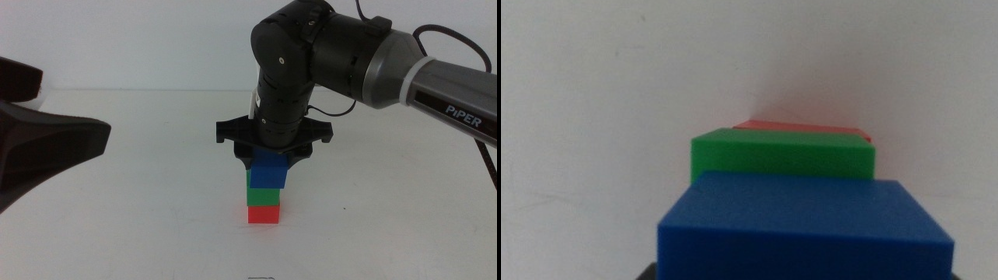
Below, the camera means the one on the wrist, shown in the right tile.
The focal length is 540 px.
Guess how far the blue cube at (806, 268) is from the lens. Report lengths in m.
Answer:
0.093
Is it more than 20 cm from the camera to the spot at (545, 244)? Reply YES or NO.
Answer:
YES
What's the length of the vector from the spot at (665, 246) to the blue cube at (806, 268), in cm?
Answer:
2.5
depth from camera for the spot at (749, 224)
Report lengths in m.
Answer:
0.098
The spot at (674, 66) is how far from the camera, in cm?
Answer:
24.0
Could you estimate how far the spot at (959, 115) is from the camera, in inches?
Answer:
9.0
